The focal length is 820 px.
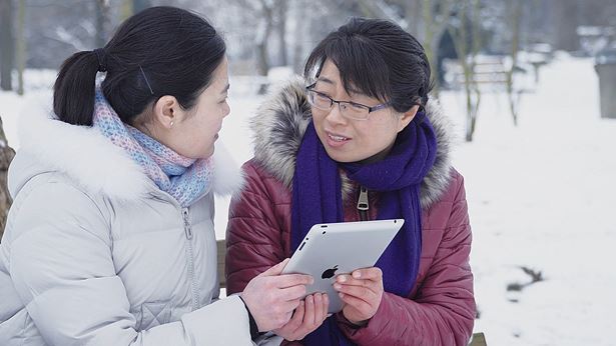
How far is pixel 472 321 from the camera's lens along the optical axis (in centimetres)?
255

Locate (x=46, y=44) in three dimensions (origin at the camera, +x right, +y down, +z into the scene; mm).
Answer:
(-8840, -4352, 27812)

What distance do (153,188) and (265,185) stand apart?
57 centimetres

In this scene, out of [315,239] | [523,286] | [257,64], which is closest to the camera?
[315,239]

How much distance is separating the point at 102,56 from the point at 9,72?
18.4 meters

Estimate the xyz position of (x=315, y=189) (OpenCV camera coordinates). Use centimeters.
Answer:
(2, 5, 246)

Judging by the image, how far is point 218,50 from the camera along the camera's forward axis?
2.13m

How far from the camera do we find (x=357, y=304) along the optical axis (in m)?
2.16

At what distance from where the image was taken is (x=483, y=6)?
22766 mm

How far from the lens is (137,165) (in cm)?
201

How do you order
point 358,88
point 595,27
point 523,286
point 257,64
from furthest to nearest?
point 595,27 → point 257,64 → point 523,286 → point 358,88

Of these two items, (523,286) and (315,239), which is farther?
(523,286)

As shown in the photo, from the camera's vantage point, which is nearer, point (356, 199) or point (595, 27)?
point (356, 199)

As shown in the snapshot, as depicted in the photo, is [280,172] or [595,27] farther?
[595,27]

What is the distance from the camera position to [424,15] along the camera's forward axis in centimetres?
934

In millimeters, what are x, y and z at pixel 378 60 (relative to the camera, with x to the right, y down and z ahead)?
(202, -325, 2369)

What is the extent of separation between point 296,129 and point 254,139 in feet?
0.44

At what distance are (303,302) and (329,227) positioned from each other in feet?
1.17

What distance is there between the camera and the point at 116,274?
2.00m

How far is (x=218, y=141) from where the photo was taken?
2.52 meters

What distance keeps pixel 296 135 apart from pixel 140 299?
2.56 feet

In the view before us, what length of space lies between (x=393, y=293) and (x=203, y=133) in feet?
2.61

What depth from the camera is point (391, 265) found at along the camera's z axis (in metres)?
2.51
